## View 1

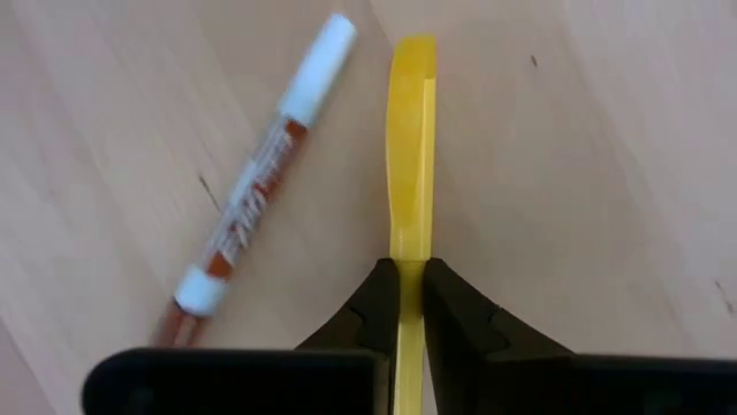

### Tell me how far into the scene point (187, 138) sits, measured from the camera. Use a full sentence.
From the viewpoint of this photo, point (187, 138) is 0.11 meters away.

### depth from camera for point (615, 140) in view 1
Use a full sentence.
The camera is separated from point (615, 140) in view 1 by 0.11 meters.

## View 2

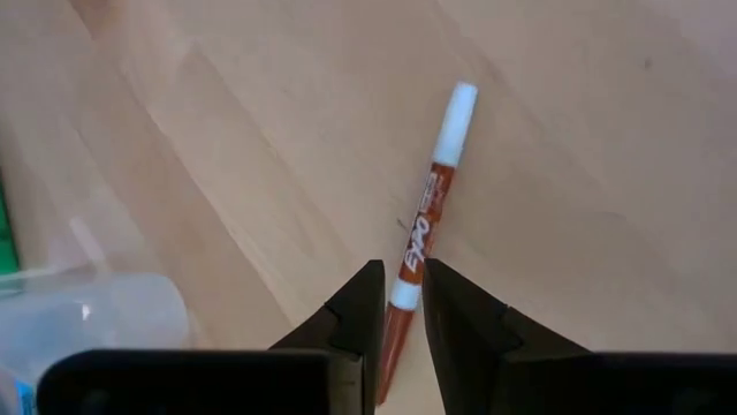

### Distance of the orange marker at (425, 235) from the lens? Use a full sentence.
The orange marker at (425, 235) has a depth from the camera of 0.14 meters.

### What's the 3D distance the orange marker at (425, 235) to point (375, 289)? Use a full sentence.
The orange marker at (425, 235) and point (375, 289) are 0.06 meters apart.

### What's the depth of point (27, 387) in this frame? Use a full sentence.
As far as I can tell, point (27, 387) is 0.22 meters from the camera.

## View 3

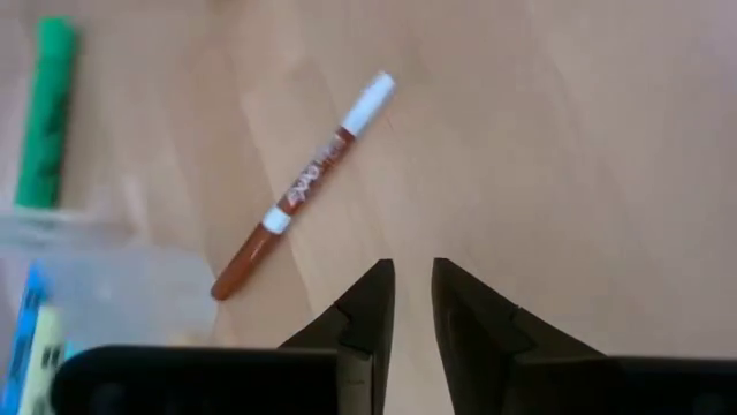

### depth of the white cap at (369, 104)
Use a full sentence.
From the lens, the white cap at (369, 104) is about 0.17 meters away.

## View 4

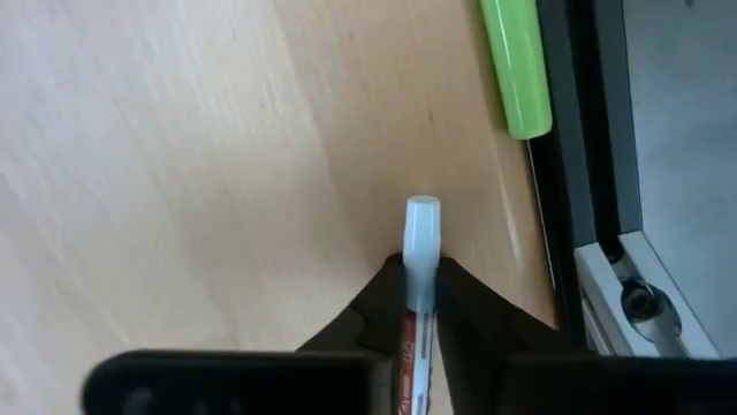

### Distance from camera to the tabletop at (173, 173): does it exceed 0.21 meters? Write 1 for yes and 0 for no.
0

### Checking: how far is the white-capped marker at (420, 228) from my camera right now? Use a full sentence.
The z-distance from the camera to the white-capped marker at (420, 228) is 0.09 meters.

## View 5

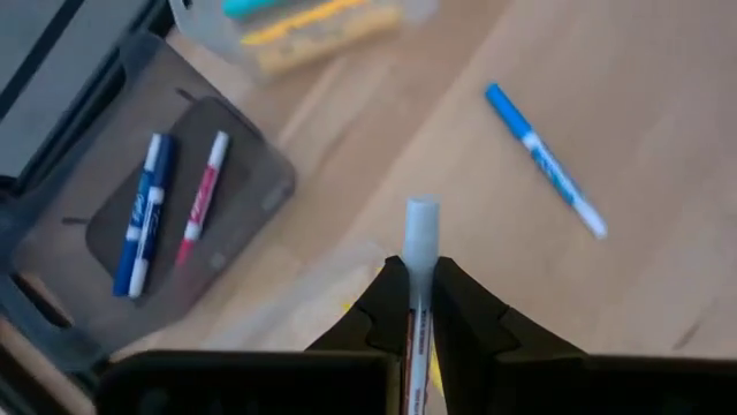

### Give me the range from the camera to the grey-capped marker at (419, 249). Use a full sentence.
The grey-capped marker at (419, 249) is at a depth of 0.10 meters.

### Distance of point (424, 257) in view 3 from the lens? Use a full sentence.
Along the camera's viewing axis, point (424, 257) in view 3 is 0.16 meters out.

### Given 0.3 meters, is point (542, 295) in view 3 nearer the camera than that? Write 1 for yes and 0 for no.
1

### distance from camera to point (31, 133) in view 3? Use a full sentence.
Point (31, 133) in view 3 lies at roughly 0.23 meters from the camera.

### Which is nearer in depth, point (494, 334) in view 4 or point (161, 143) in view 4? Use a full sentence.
Out of point (494, 334) in view 4 and point (161, 143) in view 4, closest to the camera is point (494, 334) in view 4.

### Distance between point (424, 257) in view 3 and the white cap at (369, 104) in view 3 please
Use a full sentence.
The direct distance between point (424, 257) in view 3 and the white cap at (369, 104) in view 3 works out to 0.08 meters.

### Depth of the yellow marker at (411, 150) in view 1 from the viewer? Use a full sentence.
In camera coordinates, the yellow marker at (411, 150) in view 1 has a depth of 0.10 meters.

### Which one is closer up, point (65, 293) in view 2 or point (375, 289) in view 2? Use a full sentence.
Comparing point (65, 293) in view 2 with point (375, 289) in view 2, the nearer to the camera is point (375, 289) in view 2.

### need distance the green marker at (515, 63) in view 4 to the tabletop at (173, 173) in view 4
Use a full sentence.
Going straight from the green marker at (515, 63) in view 4 to the tabletop at (173, 173) in view 4 covers 0.08 meters.

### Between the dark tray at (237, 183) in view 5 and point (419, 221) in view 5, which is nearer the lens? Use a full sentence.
Checking point (419, 221) in view 5 against the dark tray at (237, 183) in view 5, the one with less depth is point (419, 221) in view 5.

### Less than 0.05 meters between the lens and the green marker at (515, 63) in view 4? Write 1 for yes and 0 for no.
0

